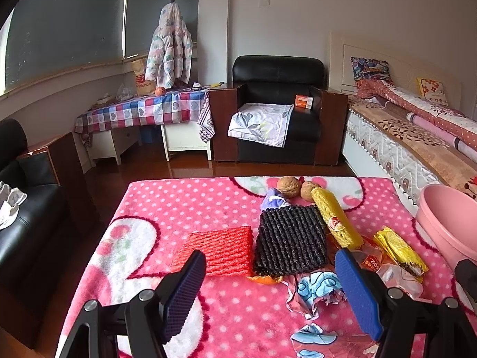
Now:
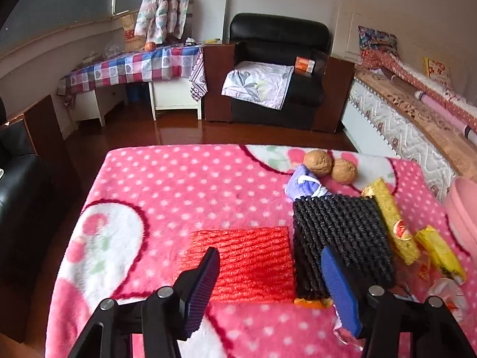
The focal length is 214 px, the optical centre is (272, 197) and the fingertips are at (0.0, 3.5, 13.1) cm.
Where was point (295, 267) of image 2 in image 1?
[253, 253]
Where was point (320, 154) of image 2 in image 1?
[288, 179]
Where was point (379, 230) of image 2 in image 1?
[318, 226]
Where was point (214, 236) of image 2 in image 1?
[202, 235]
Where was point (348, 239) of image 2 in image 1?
[295, 234]
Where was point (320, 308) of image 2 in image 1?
[274, 284]
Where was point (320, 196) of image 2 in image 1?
[280, 207]
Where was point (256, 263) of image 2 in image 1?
[228, 251]
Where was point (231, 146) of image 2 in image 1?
[223, 178]
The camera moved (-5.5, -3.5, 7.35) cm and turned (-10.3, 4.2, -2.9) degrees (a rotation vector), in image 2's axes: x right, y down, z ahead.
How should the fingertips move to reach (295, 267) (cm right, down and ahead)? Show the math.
Same point in image 1: (253, 253)
Lens distortion: small
With the camera's turn undone = (253, 253) rotated by (10.3, -4.2, 2.9) degrees = (236, 212)
Parallax in x = 236 − 295 = -59 px
Pixels from centre = 236 − 272 = -36 px
Depth = (focal length × move right − pixels from centre × move ahead) / parallax = (214 × (-5.5) − (-36) × 7.35) / (-59) = (-1177 − (-264.6)) / (-59) = -912.4 / (-59) = 15.5 cm
Right of the camera ≈ 1.7 cm
Down from the camera ≈ 5.4 cm
From the fingertips = (right, down, depth) − fingertips = (1.7, 5.4, 15.5) − (0.0, 3.5, 13.1) = (1.7, 1.9, 2.4) cm
Between the fingers? no
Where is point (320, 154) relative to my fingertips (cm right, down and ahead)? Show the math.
Same point in image 1: (288, 179)
Lens distortion: small
With the camera's turn undone = (288, 179) rotated by (10.3, -4.2, 2.9) degrees = (274, 140)
Parallax in x = 274 − 320 = -46 px
Pixels from centre = 274 − 272 = 2 px
Depth = (focal length × move right − pixels from centre × move ahead) / parallax = (214 × (-5.5) − 2 × 7.35) / (-46) = (-1177 − 14.7) / (-46) = -1191.7 / (-46) = 25.9 cm
Right of the camera ≈ 6.0 cm
Down from the camera ≈ -5.3 cm
From the fingertips = (right, down, depth) − fingertips = (6.0, -5.3, 25.9) − (0.0, 3.5, 13.1) = (6.0, -8.8, 12.8) cm
Between the fingers? no
